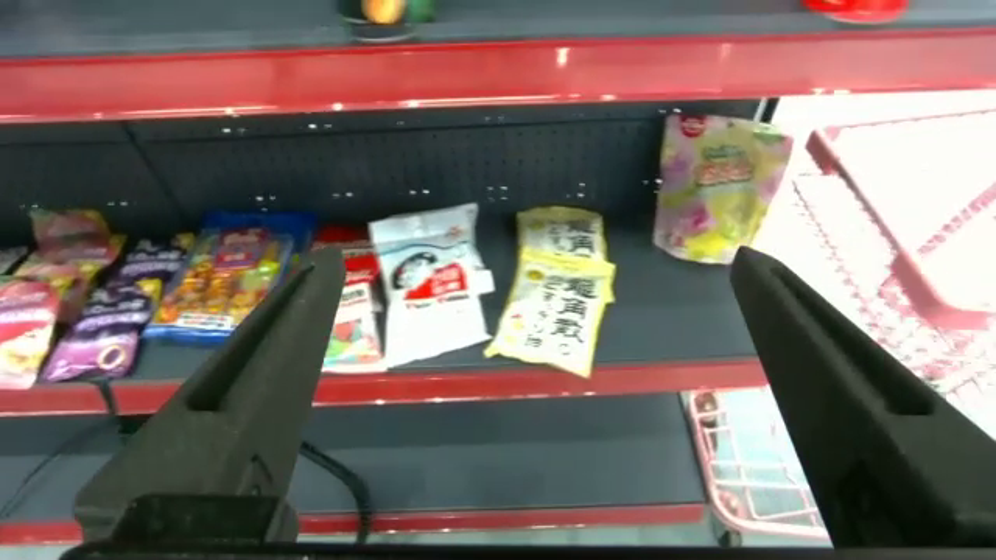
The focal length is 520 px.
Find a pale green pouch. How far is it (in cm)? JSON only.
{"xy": [719, 184], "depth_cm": 71.8}
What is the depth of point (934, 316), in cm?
46.6
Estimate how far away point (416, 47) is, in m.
0.346
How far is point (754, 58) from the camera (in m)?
0.352
